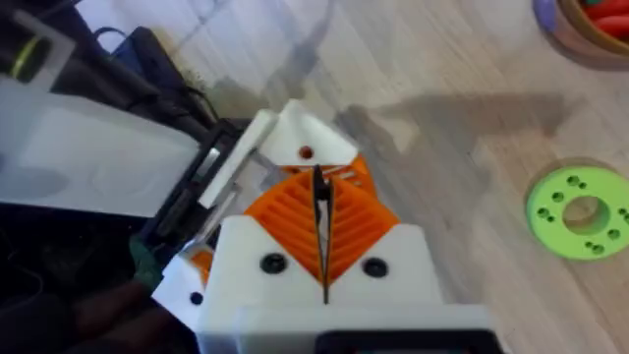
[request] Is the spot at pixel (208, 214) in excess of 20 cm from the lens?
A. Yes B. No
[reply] A. Yes
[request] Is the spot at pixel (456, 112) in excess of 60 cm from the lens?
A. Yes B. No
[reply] B. No
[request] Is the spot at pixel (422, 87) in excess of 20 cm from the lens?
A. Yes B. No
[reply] A. Yes
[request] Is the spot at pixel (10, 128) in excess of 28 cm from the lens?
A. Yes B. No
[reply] B. No
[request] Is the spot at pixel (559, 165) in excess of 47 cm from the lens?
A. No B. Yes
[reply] A. No
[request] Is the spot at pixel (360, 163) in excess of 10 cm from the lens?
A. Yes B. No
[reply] A. Yes
